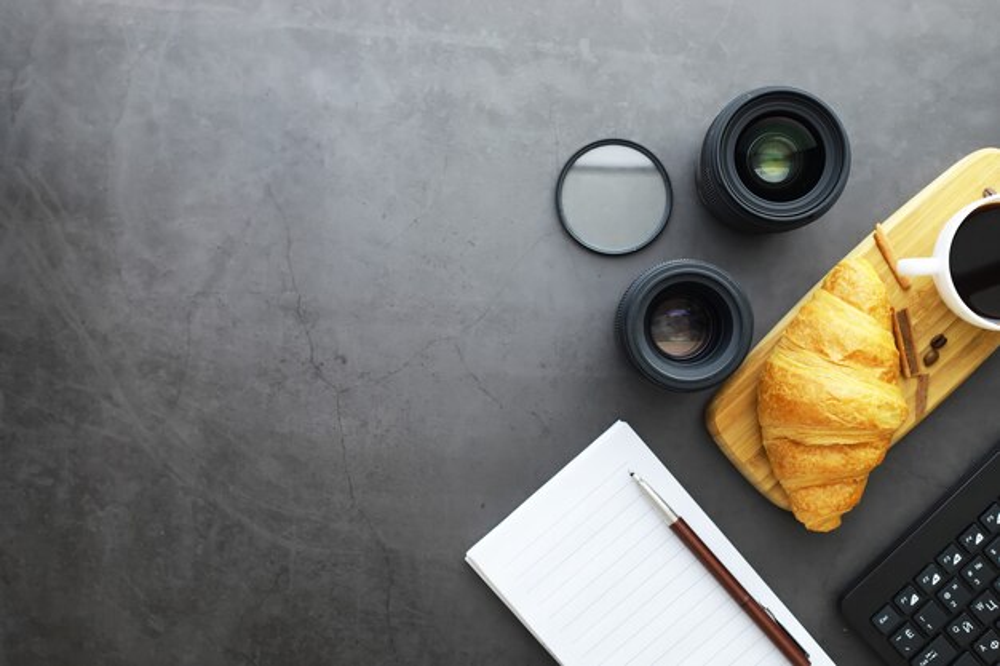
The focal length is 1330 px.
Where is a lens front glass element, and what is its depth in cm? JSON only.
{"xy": [778, 158], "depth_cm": 73.2}
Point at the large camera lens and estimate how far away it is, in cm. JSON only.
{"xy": [773, 160], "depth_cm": 73.3}
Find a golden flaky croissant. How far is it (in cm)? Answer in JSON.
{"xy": [831, 396], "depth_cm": 70.0}
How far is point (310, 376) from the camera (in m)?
0.768
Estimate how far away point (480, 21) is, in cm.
76.5
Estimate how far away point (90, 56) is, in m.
0.772
